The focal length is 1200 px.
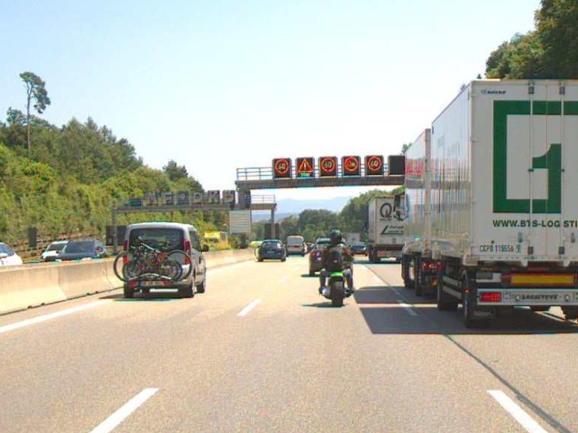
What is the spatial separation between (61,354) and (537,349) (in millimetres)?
6433

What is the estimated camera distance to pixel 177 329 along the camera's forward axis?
2014cm

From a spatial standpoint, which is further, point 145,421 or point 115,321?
point 115,321

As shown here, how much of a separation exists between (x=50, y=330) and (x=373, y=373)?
25.8ft

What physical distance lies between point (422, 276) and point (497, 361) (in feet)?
50.8

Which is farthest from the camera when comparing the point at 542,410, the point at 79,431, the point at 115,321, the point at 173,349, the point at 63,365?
the point at 115,321

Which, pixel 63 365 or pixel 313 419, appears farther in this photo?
pixel 63 365

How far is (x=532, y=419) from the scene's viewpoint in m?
10.1

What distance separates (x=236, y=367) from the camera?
14.3 m

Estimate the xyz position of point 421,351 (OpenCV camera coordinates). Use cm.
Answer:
(180, 176, 1630)

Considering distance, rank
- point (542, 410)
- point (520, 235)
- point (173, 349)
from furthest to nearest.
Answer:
point (520, 235) > point (173, 349) > point (542, 410)

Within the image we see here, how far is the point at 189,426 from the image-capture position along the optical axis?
9.80 meters

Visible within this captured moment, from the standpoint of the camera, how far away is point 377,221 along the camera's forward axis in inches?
2882

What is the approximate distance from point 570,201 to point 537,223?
0.62 m

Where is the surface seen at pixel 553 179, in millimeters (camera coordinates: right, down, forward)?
(4267, -558, 19234)

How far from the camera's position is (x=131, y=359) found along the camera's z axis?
1516 cm

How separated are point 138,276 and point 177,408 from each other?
17954 mm

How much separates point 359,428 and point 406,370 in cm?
439

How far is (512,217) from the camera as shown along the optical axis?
63.2 ft

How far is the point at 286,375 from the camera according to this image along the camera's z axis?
13.4m

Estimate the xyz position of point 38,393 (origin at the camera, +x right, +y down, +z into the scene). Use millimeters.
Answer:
(-2439, 1649, 11870)

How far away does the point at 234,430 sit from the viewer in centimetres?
964

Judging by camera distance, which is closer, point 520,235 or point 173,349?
point 173,349
